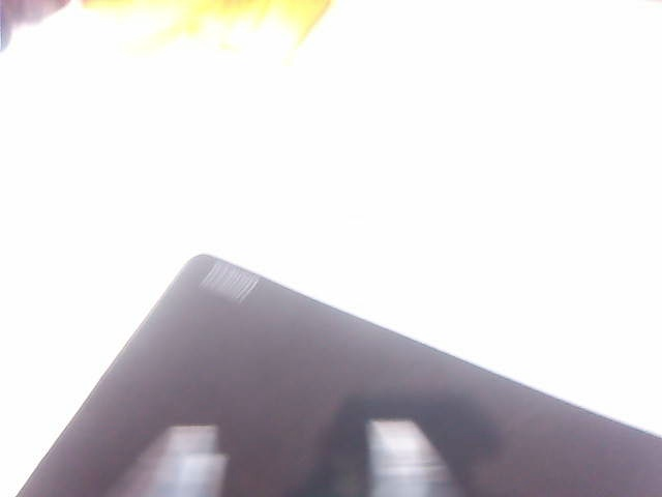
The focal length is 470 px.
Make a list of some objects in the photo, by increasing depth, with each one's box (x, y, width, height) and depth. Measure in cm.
1. black laptop: [19, 256, 643, 241]; 29.2 cm
2. yellow object: [85, 0, 246, 56]; 45.4 cm

